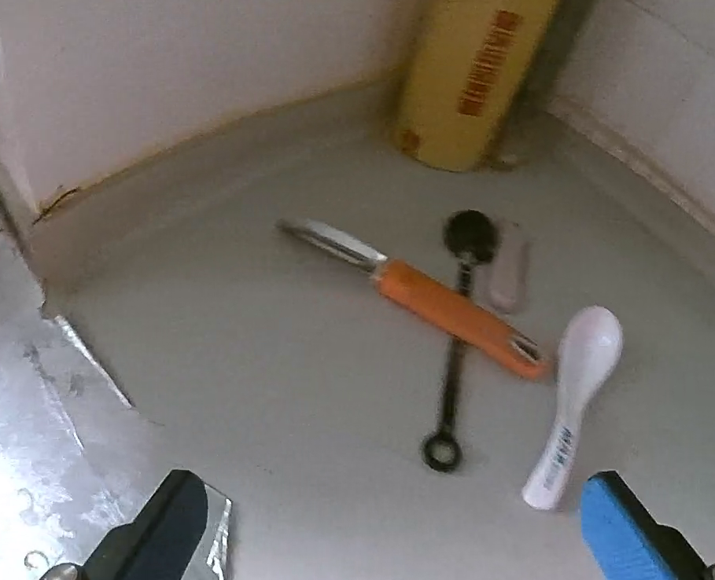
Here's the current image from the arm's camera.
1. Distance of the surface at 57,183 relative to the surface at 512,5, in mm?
It comes to 315 mm.
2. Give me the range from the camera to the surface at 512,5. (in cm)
Its depth is about 29.3 cm.
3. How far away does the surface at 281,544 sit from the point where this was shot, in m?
It's about 0.189 m away.
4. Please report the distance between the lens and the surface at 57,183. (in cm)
It's roughly 23.1 cm from the lens.
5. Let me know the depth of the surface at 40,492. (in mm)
It's 182 mm away.
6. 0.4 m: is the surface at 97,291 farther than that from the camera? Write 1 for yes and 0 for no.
0
